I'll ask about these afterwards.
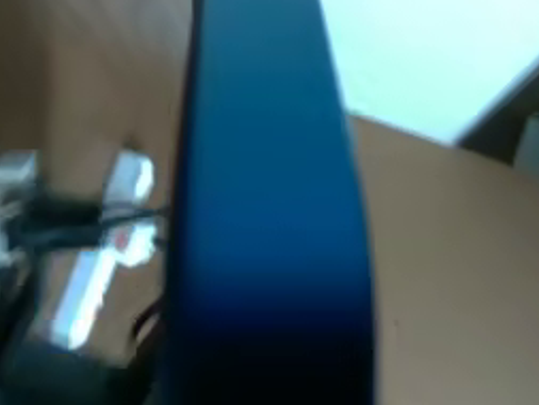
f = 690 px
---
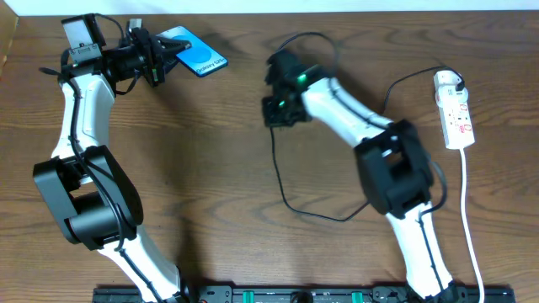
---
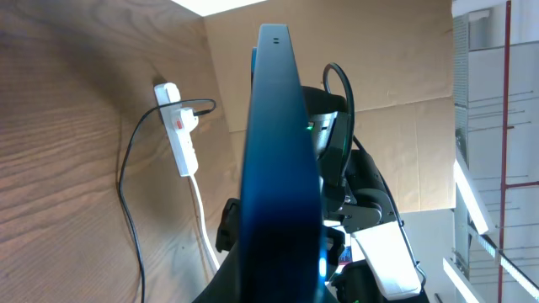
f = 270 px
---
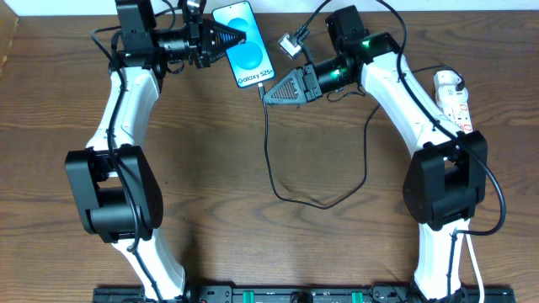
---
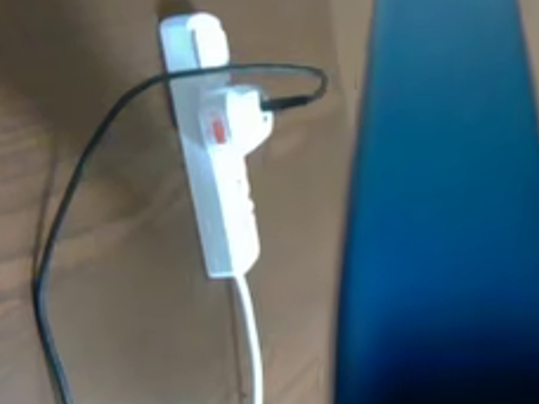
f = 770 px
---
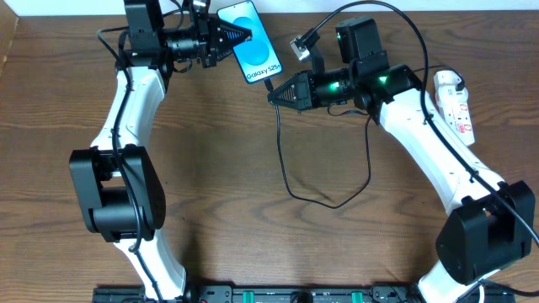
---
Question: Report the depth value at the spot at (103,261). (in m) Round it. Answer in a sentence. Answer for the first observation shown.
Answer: From where the picture was taken, the spot at (103,261) is about 0.70 metres away.

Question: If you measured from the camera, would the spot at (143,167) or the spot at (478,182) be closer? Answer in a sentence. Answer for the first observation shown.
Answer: The nearer to the camera, of the spot at (143,167) and the spot at (478,182), is the spot at (143,167).

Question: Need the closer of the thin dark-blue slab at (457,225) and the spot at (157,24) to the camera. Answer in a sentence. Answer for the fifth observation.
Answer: From the camera's viewpoint, the closer of the thin dark-blue slab at (457,225) and the spot at (157,24) is the thin dark-blue slab at (457,225).

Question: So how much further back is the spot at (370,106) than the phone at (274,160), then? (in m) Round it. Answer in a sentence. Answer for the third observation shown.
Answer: The spot at (370,106) is more remote from the camera than the phone at (274,160) by 0.86 metres.

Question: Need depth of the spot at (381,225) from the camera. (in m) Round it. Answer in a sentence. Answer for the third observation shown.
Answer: From the lens, the spot at (381,225) is about 0.29 metres away.

